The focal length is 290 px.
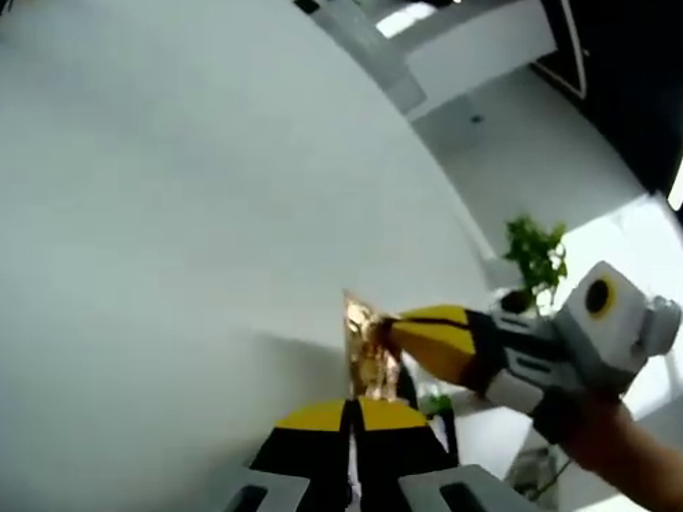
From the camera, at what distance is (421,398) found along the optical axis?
0.686 feet

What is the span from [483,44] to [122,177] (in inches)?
112.17

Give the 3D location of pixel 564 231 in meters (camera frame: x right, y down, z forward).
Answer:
(0.894, -0.116, 0.922)

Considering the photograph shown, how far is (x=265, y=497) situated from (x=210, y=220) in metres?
0.12

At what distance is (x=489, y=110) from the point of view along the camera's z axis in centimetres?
265.4

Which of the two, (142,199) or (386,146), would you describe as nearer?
(142,199)

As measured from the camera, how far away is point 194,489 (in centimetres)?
6.8

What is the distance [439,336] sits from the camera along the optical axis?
0.14 meters

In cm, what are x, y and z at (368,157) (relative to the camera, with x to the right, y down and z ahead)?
(3.8, -13.7, 38.6)

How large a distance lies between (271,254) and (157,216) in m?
0.07

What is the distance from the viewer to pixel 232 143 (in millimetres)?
171

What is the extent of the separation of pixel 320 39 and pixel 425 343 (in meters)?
0.78

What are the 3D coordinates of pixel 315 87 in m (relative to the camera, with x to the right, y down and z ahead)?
(-0.036, -0.234, 0.353)

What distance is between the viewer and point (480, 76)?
212.3 cm

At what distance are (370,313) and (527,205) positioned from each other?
8.959 feet

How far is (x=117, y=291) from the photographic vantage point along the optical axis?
0.08 m

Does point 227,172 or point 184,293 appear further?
point 227,172

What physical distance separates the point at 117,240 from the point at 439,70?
2.80 metres

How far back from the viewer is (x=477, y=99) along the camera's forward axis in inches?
109.45

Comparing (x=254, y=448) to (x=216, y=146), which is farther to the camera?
(x=216, y=146)

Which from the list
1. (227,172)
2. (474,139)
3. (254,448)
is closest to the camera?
(254,448)

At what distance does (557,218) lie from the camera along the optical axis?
2.03 m

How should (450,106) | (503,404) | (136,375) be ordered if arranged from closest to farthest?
(136,375), (503,404), (450,106)
